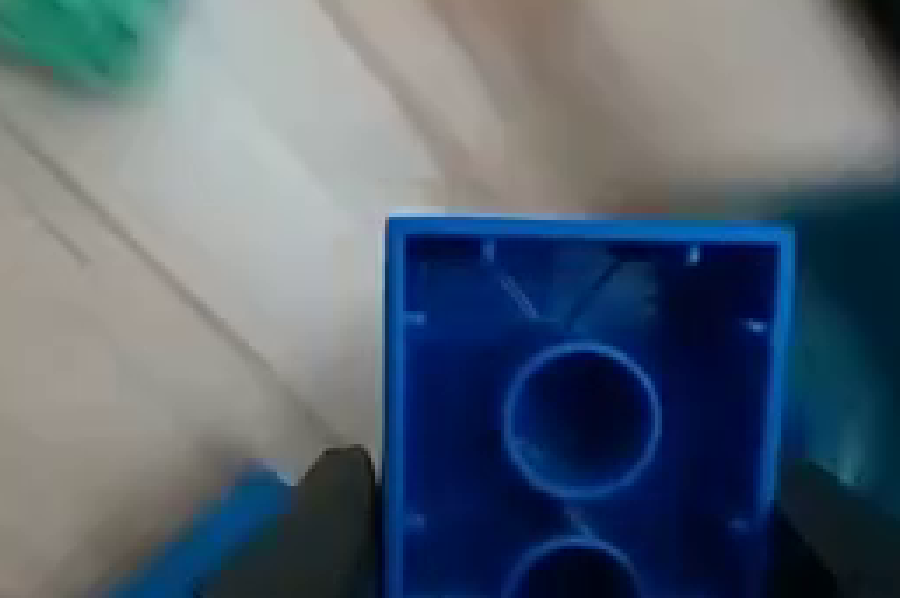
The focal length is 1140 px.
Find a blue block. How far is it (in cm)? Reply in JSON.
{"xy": [586, 333], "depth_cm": 8.8}
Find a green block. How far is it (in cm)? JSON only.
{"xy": [75, 8], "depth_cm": 19.0}
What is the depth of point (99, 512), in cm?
23.1
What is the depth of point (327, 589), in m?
0.077
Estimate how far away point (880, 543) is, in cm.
8.1
